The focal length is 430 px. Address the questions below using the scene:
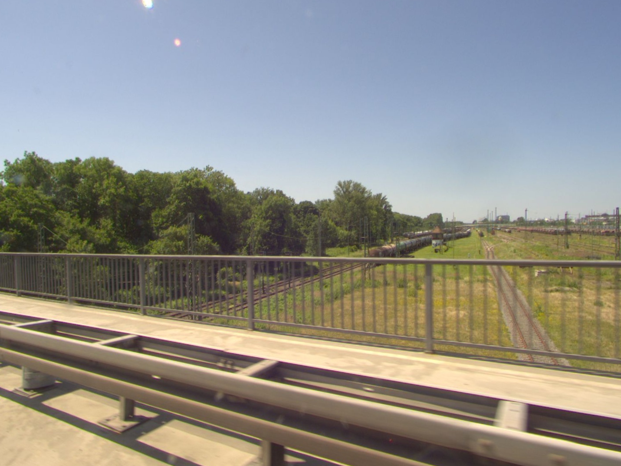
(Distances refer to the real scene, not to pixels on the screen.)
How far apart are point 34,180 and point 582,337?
82700 millimetres

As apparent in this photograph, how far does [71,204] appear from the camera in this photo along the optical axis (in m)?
72.4

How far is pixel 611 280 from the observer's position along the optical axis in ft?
247

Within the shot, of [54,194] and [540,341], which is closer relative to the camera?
[540,341]

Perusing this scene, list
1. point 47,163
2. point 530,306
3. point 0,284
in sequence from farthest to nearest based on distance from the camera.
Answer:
point 47,163 → point 530,306 → point 0,284

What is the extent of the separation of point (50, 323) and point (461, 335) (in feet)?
122

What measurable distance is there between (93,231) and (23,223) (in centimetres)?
1073

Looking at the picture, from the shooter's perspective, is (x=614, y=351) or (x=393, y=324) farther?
(x=393, y=324)

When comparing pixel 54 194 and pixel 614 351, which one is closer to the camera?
pixel 614 351

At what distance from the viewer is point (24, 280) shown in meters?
9.41

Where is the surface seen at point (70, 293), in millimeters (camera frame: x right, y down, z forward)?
(-4837, 1168, 8249)

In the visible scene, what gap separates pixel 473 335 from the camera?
3814 cm

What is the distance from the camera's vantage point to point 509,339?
38.2 meters

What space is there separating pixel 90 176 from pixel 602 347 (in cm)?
7798

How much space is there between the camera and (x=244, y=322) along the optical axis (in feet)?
126

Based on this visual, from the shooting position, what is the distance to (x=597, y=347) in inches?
1370

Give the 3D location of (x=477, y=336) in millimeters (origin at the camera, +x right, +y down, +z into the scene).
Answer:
(14427, 8671, 37960)

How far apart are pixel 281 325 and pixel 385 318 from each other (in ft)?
40.7

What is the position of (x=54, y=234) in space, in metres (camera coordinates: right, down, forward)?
(-37.91, 0.19, 60.71)

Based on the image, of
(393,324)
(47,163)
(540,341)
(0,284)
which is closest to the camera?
(0,284)

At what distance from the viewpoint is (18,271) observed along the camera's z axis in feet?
31.2

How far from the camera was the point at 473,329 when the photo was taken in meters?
40.8

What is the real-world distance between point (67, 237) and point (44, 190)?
31.0 feet
